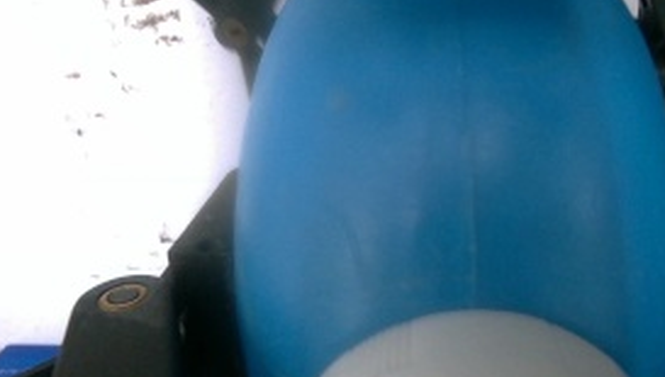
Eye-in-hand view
Identify the one closer to the camera: the surface at [88, 161] or the surface at [54, 324].
The closer one is the surface at [88, 161].
Which is closest to the camera between the surface at [254, 317] and the surface at [125, 254]?
The surface at [254, 317] is closer to the camera.
Depth to the surface at [527, 227], please. [centimetres]
Roughly 6.5 cm.
Which is closer to the camera if you compare the surface at [84, 15] and the surface at [459, 103]?
Looks like the surface at [459, 103].
Estimate the real-world distance between the surface at [84, 15] and the surface at [459, 103]. [centimetres]
Roughly 26.8 cm in a straight line.
How far is it from the surface at [254, 317] over to the surface at [527, 227], in centimetres?
The distance is about 3.9 cm.
